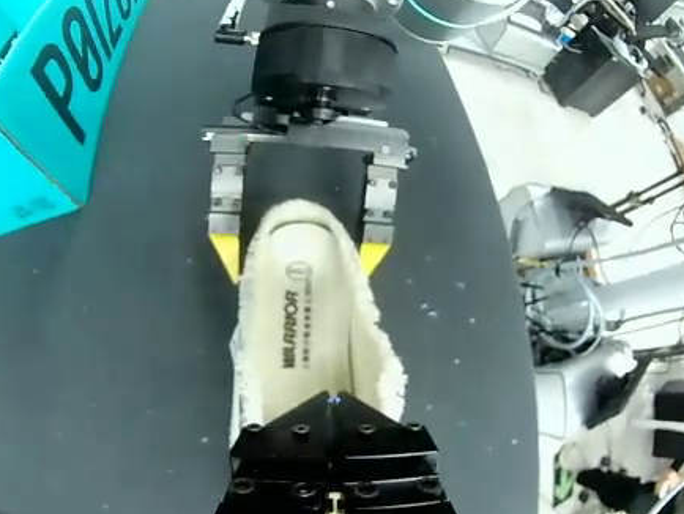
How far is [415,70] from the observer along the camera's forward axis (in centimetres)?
35.4

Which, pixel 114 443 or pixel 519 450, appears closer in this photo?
pixel 114 443

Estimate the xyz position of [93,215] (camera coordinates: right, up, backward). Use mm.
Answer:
(-208, 39, -223)

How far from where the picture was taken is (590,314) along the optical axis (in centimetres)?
77.9

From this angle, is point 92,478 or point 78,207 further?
point 78,207

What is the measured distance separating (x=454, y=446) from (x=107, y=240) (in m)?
0.334

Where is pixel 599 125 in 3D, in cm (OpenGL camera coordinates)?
(197.1, 104.4, -184.0)

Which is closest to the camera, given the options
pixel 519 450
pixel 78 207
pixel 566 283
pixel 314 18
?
pixel 314 18

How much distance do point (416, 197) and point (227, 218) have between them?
171 millimetres

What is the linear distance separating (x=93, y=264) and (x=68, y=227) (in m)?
0.048

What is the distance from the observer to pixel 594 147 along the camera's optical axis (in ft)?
5.601

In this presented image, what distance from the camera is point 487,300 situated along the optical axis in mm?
283

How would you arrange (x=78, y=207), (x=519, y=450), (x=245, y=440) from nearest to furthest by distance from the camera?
(x=245, y=440), (x=78, y=207), (x=519, y=450)

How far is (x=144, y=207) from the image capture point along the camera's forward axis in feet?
0.774

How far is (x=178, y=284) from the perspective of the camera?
227 mm

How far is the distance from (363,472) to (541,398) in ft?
3.231

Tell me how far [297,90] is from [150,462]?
0.860 feet

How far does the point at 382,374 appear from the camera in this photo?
138mm

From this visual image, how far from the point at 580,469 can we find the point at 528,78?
2.200 m

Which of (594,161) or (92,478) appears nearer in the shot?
(92,478)

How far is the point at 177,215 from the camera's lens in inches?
9.48

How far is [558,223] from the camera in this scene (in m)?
0.882

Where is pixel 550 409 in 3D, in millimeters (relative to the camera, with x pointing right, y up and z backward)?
(601, -421, -742)
